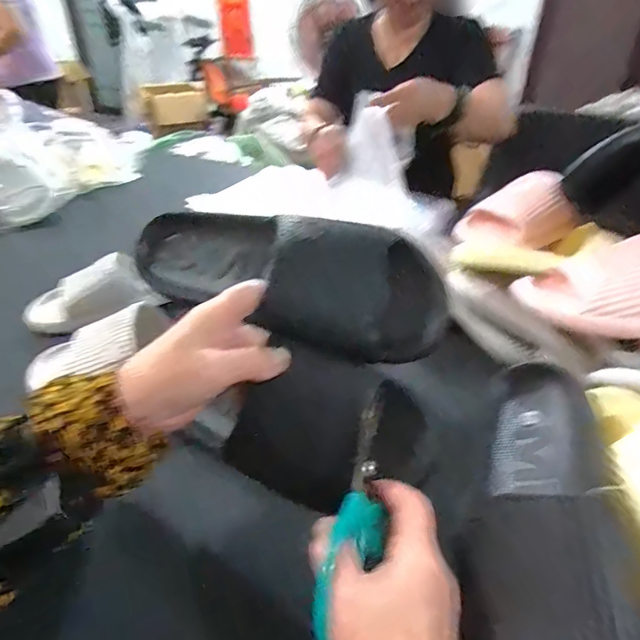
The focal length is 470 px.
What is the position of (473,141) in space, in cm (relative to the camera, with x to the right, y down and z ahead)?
(40.8, -47.5, 123.9)

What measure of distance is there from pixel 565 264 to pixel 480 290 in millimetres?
90

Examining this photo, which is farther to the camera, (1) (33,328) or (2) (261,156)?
(2) (261,156)

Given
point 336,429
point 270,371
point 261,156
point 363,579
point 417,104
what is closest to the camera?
point 363,579

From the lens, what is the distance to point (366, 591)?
0.819 feet

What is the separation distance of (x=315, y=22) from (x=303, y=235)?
2.327 m

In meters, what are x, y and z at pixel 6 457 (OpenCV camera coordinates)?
(-0.198, 0.087, 0.294)

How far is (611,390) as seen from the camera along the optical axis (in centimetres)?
38.3

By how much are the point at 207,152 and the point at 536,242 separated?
63.72 inches

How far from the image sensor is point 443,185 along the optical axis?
1338 millimetres

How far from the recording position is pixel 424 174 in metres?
1.310

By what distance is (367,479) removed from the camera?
0.304 metres

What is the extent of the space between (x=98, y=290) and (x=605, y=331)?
58.3 cm

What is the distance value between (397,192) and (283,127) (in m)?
1.741

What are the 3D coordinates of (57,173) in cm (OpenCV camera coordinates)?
(-62.8, -35.0, 111.4)

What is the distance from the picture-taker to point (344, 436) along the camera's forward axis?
1.156 ft

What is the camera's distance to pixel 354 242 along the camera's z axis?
1.179 feet

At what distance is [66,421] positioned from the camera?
27.9 cm

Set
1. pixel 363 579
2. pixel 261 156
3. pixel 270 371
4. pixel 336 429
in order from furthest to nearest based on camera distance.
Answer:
pixel 261 156 > pixel 336 429 > pixel 270 371 > pixel 363 579

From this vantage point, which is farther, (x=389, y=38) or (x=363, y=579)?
(x=389, y=38)

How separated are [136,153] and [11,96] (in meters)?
0.315

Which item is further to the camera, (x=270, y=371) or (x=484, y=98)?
(x=484, y=98)

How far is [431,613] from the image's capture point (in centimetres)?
24.5
